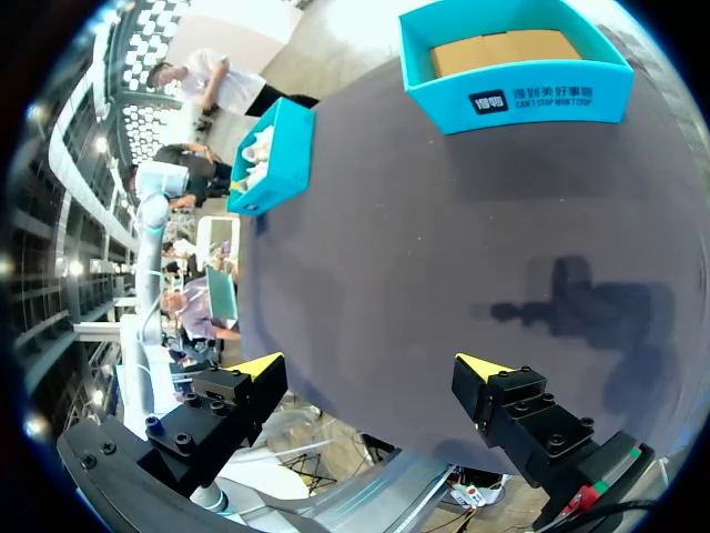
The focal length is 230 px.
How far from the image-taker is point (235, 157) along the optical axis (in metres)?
0.754

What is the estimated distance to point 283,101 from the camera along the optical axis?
53.6 cm

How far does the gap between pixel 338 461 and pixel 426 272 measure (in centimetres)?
229.1

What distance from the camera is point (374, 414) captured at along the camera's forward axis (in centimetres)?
46.7

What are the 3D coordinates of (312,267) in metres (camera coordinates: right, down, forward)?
(-0.154, -0.016, 0.603)

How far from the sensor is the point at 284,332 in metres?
0.699

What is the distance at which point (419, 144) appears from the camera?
1.332 feet

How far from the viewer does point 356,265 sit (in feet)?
1.652

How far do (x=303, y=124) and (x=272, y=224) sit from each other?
0.359 metres

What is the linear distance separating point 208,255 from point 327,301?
2.149m

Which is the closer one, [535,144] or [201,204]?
[535,144]

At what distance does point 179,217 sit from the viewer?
647.7 cm

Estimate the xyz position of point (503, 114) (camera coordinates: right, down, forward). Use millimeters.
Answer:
(216, -257, 269)

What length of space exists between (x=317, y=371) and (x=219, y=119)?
8.083 metres

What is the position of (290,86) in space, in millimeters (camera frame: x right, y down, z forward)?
(-1183, -2748, 2465)

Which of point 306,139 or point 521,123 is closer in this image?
point 521,123

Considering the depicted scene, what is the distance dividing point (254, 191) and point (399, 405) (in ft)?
2.234

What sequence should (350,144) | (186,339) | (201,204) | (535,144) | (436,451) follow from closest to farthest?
(535,144) → (436,451) → (350,144) → (201,204) → (186,339)

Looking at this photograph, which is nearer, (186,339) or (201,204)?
(201,204)

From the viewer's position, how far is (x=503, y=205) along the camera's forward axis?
0.315 metres

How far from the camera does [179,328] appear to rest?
3.353 m

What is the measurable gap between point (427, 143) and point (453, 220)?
0.167m

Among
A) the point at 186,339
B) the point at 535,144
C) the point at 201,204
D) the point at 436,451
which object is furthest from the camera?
the point at 186,339
